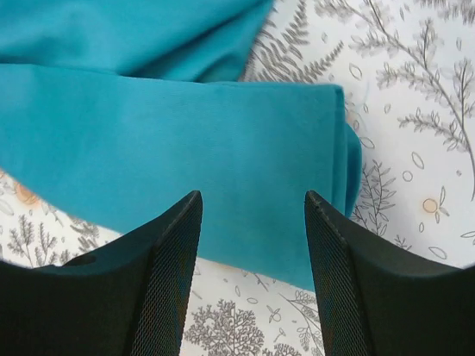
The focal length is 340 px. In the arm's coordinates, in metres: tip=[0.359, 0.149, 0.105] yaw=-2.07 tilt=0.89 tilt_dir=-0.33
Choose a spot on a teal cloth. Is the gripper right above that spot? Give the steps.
Teal cloth: pixel (95, 32)
Going straight down, the gripper lands at: (270, 187)
Gap right in the picture ≈ -0.110 m
Gap up in the picture ≈ 0.096 m
Picture right, in the arm's axes = (cos(yaw), sin(yaw)) = (cos(-2.07), sin(-2.07)) = (-0.479, -0.878)
Picture up, in the arm's axes = (-sin(yaw), cos(yaw)) = (0.878, -0.479)
Move = gap right × picture right + gap up × picture up = -0.110 × (-0.479, -0.878) + 0.096 × (0.878, -0.479) = (0.137, 0.051) m
Target = tip + move = (0.359, 0.149) + (0.137, 0.051) = (0.496, 0.200) m
Distance to move = √(0.137² + 0.051²) = 0.146 m
Lined up (within 0.02 m)? 0.146 ≥ 0.02, so no
